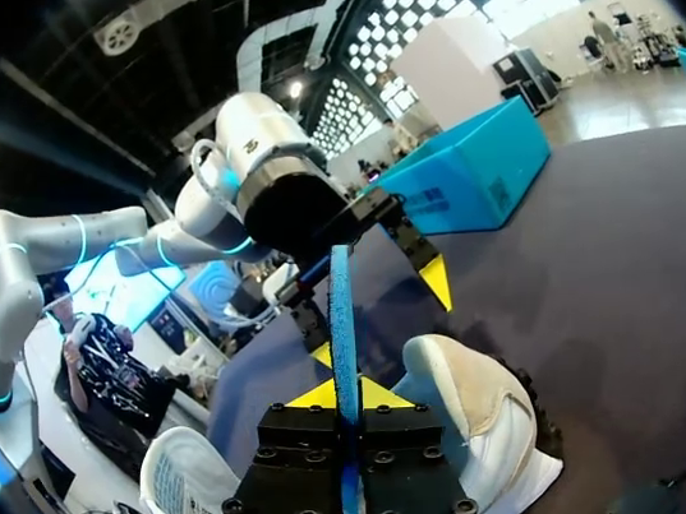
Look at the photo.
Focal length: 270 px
Checking: how far is the spot at (x=187, y=339) from the spot at (x=148, y=396)?
a. 373 cm
b. 1096 cm
c. 766 cm
d. 535 cm

a.

I want to know how far the spot at (x=562, y=359) is from the camera.
a. 62 cm
b. 30 cm
c. 14 cm

c.

Depth reading at the spot at (x=144, y=371)?
a. 40 cm
b. 157 cm
c. 63 cm
d. 99 cm

d.

Report the depth value at the spot at (x=187, y=339).
a. 408 cm
b. 46 cm
c. 96 cm
d. 198 cm

a.

How far off is the spot at (x=478, y=80) from whoever took this picture?
a. 403 cm
b. 737 cm

a.

What's the distance from my viewpoint to the spot at (x=202, y=273)?
a. 286 cm
b. 479 cm
c. 171 cm
d. 802 cm

a.

Which is closer: the spot at (x=560, y=134), the spot at (x=148, y=396)?
a. the spot at (x=560, y=134)
b. the spot at (x=148, y=396)

b.

What's the spatial distance between the spot at (x=478, y=80) and the spot at (x=202, y=273)?
a. 582 cm
b. 1145 cm

a.

